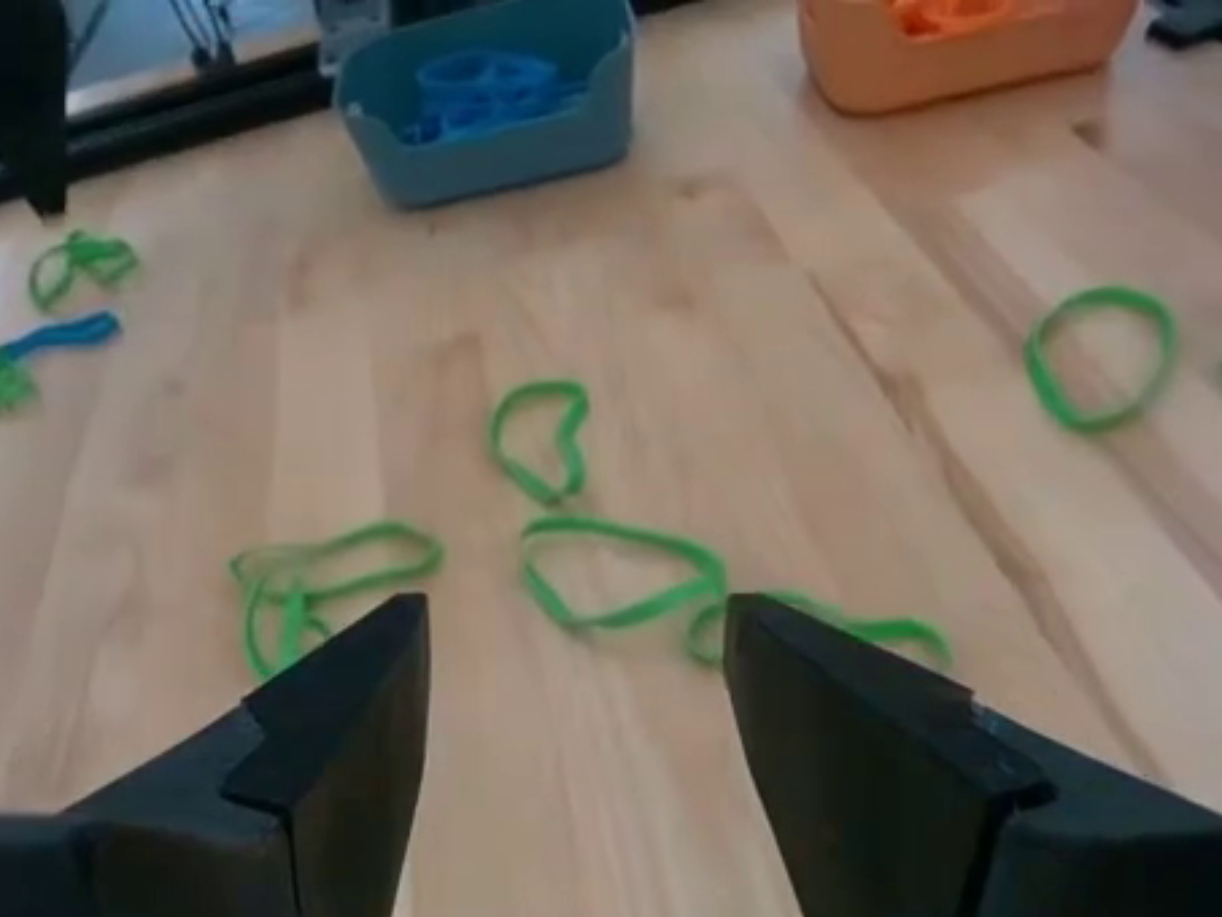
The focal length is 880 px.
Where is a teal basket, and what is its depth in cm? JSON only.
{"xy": [427, 165], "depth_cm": 44.2}
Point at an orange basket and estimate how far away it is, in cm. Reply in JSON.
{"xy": [902, 52], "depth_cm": 39.9}
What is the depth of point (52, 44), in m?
0.289
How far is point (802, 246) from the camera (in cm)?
37.7
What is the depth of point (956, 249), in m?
0.353
